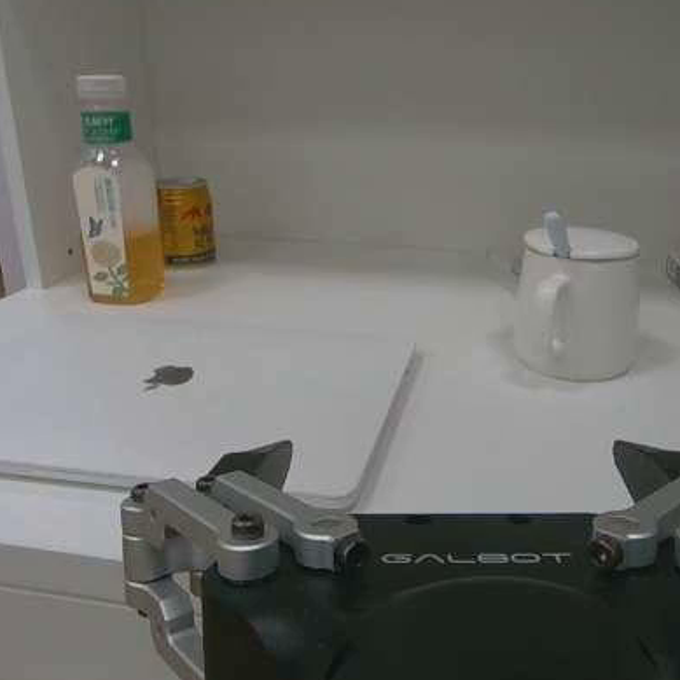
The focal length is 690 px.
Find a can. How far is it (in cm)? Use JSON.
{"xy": [184, 221], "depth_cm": 71.8}
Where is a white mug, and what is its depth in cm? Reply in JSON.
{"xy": [574, 301], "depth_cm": 47.7}
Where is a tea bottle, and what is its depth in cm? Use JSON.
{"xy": [114, 191], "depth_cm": 59.5}
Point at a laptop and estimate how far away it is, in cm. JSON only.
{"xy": [144, 401], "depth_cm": 43.4}
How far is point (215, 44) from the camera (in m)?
0.797
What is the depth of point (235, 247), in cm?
82.3
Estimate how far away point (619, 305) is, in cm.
48.3
